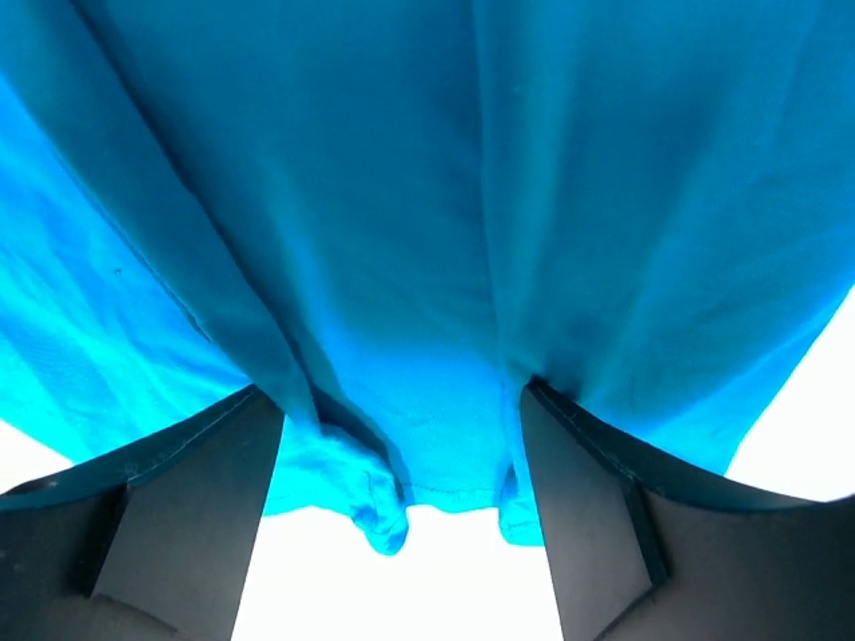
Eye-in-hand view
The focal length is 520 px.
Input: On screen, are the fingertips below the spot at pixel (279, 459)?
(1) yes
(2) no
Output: 2
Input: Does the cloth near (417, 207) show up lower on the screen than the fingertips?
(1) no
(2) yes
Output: 1
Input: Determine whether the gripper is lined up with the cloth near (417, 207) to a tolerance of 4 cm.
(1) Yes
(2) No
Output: 2
